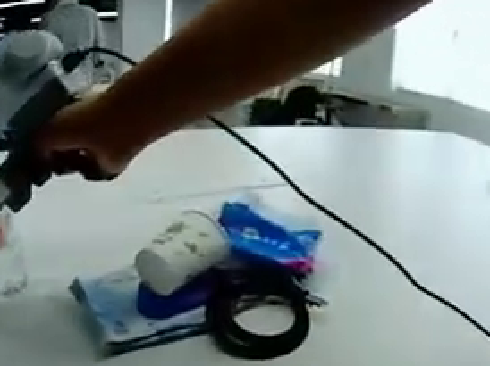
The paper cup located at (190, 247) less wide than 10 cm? yes
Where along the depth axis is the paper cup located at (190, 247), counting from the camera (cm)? 37.3 cm.
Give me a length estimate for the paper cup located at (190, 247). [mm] 99 mm end to end.
